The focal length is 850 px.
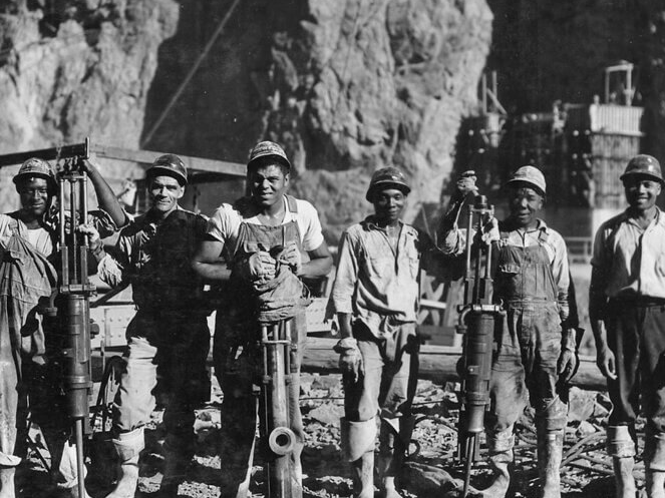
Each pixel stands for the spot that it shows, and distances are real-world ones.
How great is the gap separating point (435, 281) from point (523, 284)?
356 inches

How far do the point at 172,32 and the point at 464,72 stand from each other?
9.61m

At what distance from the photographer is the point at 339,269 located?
481cm

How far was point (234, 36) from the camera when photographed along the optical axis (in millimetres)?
27133

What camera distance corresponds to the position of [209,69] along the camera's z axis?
27.3m

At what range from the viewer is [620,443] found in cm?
505

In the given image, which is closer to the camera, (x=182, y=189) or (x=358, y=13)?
(x=182, y=189)

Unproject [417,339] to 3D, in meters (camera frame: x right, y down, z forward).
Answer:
(0.49, 0.52, 4.94)

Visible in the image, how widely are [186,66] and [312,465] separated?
921 inches

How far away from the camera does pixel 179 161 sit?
4897mm

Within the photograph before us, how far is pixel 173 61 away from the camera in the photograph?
27521 millimetres

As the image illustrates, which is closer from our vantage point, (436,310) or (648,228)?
(648,228)

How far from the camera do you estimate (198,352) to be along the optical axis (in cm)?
476

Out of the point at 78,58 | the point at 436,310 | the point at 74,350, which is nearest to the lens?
the point at 74,350

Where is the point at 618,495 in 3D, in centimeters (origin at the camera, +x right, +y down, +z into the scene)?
(167, 145, 508)

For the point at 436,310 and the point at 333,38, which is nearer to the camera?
the point at 436,310

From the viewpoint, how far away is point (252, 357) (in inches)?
173

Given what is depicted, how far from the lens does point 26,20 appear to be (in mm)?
25969

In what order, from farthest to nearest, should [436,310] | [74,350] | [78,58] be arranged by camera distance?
[78,58]
[436,310]
[74,350]

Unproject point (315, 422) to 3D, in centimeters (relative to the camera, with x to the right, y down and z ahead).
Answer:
(-14, 145, 711)

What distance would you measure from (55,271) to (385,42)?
23.9 metres

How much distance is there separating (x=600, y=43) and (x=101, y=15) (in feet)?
53.2

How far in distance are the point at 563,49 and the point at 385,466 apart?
86.2ft
